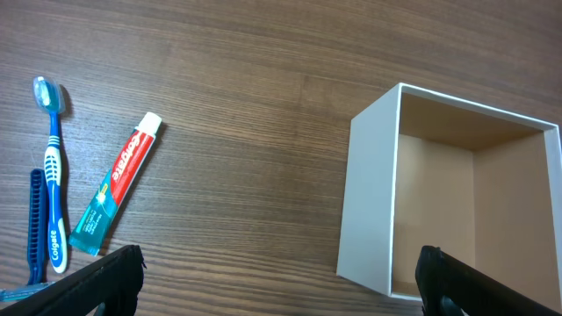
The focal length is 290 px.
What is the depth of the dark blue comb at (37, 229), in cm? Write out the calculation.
True size ≈ 10.3 cm
Opposite edges: (37, 283), (39, 169)
Size in the image = √((39 − 37)² + (283 − 169)²) = 114 px
Distance from the camera = focal length × true size / size in the image = 290 × 10.3 / 114 = 26.2 cm
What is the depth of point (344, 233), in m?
0.31
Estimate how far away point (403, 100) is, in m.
0.28
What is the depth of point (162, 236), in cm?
28.5
